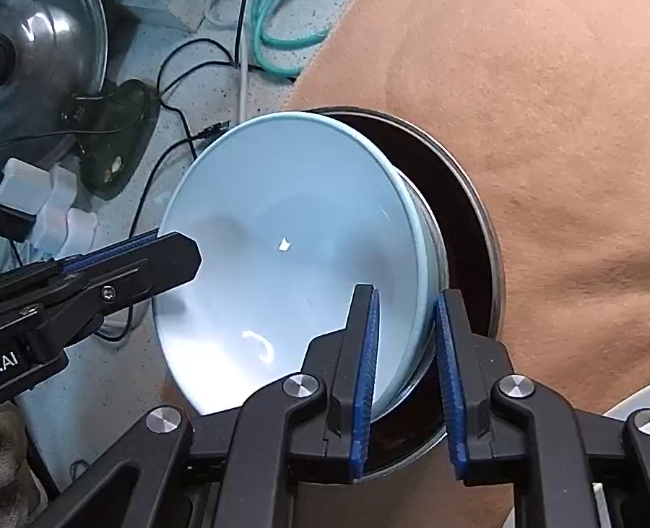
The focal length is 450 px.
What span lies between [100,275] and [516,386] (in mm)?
126

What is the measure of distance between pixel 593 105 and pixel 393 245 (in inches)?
5.09

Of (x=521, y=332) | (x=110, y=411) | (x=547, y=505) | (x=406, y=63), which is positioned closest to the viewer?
(x=547, y=505)

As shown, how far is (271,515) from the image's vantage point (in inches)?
2.13

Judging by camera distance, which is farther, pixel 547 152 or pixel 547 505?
pixel 547 152

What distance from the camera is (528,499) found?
0.180 feet

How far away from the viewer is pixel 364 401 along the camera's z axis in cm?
8.2

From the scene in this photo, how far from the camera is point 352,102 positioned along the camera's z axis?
0.240 m

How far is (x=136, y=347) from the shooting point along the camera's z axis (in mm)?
357

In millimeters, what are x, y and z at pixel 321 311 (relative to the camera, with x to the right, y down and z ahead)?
(-2, 17, 161)

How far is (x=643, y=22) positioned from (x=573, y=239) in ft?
0.407

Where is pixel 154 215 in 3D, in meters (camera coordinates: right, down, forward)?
(-0.150, -0.037, 0.371)

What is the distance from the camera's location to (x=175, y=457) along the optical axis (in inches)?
2.60

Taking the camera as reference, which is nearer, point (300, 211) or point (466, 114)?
point (300, 211)

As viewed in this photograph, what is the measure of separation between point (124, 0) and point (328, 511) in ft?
1.808

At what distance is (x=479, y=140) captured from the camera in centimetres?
20.0

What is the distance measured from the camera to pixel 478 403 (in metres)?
0.075

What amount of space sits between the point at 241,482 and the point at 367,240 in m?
0.094

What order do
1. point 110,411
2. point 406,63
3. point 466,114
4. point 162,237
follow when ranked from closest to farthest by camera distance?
point 162,237, point 466,114, point 406,63, point 110,411

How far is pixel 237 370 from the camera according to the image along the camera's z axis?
0.555ft

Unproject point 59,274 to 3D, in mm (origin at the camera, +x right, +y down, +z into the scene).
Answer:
(-112, 9, 163)

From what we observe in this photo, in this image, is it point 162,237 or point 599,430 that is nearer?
point 599,430

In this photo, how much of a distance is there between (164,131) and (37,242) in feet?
0.592
